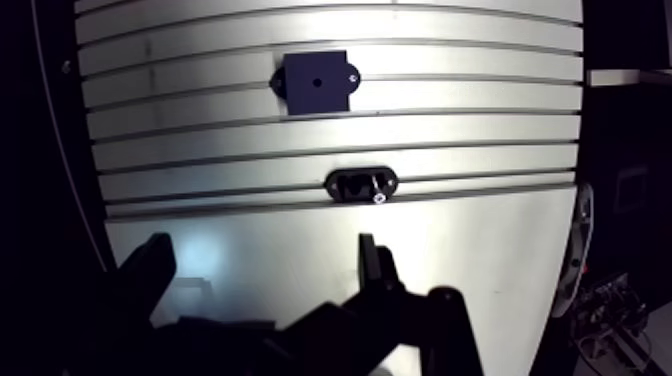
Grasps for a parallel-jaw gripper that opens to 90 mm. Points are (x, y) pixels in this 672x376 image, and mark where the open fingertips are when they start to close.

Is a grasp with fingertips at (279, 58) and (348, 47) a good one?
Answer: Yes

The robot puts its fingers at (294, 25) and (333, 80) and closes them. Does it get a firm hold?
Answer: No

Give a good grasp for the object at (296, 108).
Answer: [[280, 84], [352, 79]]

